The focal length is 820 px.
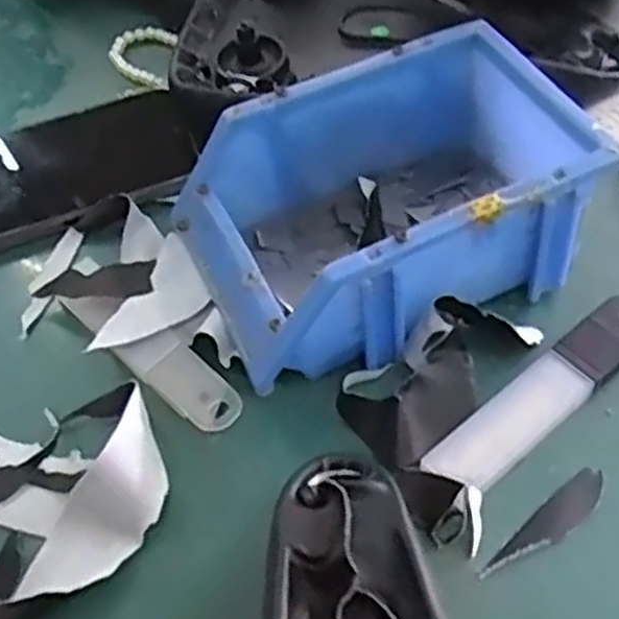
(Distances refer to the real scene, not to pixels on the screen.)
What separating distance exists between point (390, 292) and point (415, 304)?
26 mm

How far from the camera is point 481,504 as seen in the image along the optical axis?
32.5cm

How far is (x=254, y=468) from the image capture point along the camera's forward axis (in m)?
0.353

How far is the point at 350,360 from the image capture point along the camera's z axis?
377 millimetres

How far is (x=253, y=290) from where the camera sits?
1.179 ft

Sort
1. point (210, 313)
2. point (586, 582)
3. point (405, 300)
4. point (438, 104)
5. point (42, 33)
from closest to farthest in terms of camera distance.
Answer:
point (586, 582) → point (405, 300) → point (210, 313) → point (438, 104) → point (42, 33)

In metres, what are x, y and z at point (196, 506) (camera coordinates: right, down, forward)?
(-0.047, 0.083, 0.349)

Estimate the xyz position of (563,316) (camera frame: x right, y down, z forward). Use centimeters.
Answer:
(11.8, 0.3, 37.8)

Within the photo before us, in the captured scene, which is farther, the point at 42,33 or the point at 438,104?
the point at 42,33

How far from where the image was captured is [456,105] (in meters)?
0.438

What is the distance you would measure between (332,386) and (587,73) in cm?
22.4

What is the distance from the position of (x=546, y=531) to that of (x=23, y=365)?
0.821 feet

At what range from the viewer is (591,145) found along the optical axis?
0.345 m

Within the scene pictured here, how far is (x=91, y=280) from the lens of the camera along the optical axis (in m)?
0.414

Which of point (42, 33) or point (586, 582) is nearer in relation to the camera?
point (586, 582)

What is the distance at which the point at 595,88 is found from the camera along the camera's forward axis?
44.3 centimetres

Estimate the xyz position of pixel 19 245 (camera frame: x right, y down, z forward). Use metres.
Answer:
(-0.160, -0.035, 0.453)

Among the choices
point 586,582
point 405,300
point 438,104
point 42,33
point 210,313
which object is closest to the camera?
point 586,582

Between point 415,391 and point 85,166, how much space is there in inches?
8.89

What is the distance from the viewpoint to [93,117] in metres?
0.487

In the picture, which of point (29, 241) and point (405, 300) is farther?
point (29, 241)

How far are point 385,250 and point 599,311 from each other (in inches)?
4.55

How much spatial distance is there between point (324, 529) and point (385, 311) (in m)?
0.097
